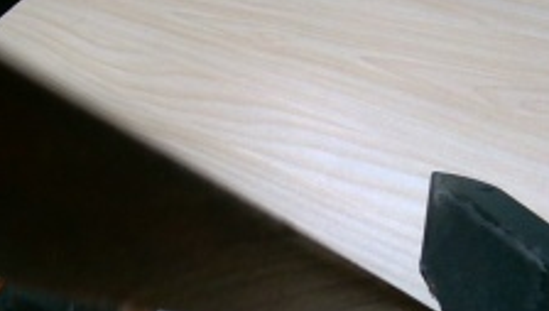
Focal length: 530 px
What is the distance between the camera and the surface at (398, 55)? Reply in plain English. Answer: The photo places the surface at (398, 55) at a depth of 34.1 centimeters.
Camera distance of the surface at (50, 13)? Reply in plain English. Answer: The estimated depth of the surface at (50, 13) from the camera is 49.6 centimeters.
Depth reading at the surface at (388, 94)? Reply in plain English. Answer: The depth of the surface at (388, 94) is 32.3 centimeters.
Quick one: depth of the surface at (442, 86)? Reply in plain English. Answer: The surface at (442, 86) appears at a camera distance of 31.6 centimeters.
